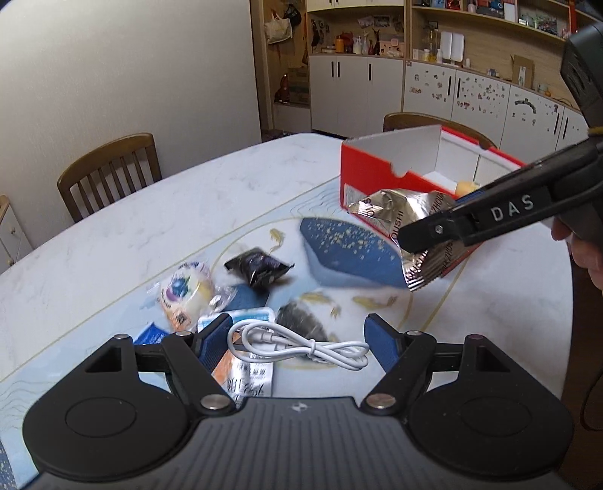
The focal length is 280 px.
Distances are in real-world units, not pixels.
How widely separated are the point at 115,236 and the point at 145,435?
1.587 ft

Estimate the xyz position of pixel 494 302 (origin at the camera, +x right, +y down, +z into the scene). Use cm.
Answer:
(24.1, 6.4, 28.2)

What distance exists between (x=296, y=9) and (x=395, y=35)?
127.6cm

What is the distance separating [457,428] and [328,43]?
9.932ft

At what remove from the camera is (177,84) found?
3.251ft

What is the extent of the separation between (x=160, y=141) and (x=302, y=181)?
2.929ft

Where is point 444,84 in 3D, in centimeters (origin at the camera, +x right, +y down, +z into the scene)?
(103.5, -118.4, 155.0)

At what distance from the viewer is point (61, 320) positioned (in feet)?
0.910

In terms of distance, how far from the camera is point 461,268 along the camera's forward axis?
331 millimetres

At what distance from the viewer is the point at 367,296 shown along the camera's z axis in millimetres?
307

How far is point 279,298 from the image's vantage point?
31.3 cm

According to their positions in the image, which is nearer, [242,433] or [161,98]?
[242,433]

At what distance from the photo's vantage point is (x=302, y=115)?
8.990ft

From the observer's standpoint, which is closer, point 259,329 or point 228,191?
point 259,329

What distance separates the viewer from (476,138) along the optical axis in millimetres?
785

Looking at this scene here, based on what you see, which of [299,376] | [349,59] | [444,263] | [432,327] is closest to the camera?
[444,263]

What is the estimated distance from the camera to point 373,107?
209.2cm

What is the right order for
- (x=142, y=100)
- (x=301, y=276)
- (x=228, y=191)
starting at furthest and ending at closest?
1. (x=142, y=100)
2. (x=228, y=191)
3. (x=301, y=276)

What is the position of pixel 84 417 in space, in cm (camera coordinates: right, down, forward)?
(-4.9, 3.8, 4.2)

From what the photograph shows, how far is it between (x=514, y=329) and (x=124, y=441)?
0.359 m

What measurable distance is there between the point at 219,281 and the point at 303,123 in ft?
9.285

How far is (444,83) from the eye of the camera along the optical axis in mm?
1550

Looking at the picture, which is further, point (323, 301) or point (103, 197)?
point (103, 197)
